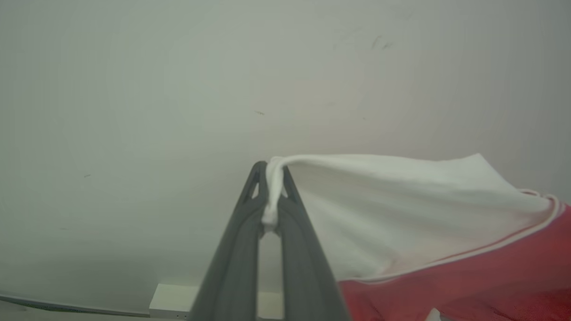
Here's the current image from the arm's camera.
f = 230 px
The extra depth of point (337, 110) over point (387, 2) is 6.2 cm.
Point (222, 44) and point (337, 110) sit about 15.0 cm from each other.
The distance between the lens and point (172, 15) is 22.6 cm.
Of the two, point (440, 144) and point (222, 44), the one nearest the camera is point (222, 44).
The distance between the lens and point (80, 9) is 21.4 cm.
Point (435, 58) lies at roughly 23.7 cm from the camera.
